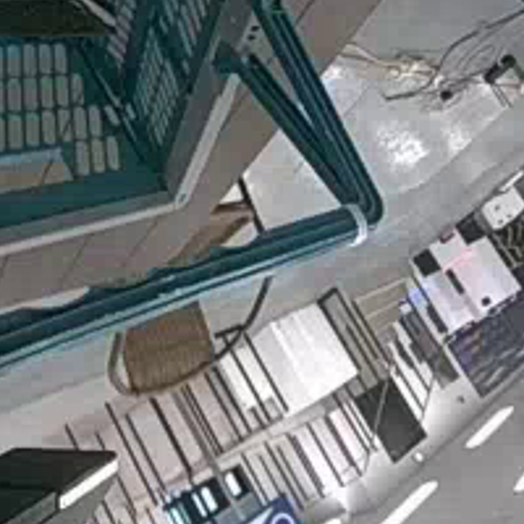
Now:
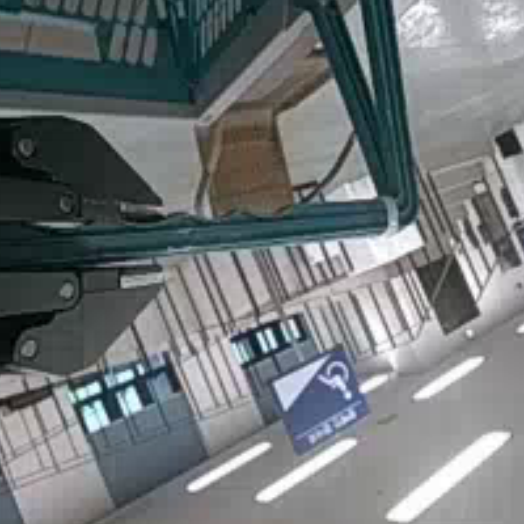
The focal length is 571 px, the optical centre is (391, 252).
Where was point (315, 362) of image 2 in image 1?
[258, 518]
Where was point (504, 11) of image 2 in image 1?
[399, 147]
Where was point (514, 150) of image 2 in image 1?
[433, 268]
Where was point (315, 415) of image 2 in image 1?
out of view
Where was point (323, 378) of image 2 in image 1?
out of view
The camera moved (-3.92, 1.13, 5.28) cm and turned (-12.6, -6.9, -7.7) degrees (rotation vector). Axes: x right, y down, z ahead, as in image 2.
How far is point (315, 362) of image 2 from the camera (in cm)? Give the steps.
Match in image 1: (258, 518)
Lens distortion: small
Without the rotation = (258, 518) rotated by (12.6, 6.9, 7.7) degrees = (312, 360)
Disparity in x = 312 − 315 = -3 px, too small to triangulate
Depth by eye ≈ 409.6 cm
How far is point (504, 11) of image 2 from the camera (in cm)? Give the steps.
Match in image 1: (399, 147)
Lens distortion: small
Without the rotation = (399, 147) rotated by (12.6, 6.9, 7.7) degrees = (495, 15)
Disparity in x = 495 − 504 = -9 px, too small to triangulate
Depth by eye ≈ 308.0 cm
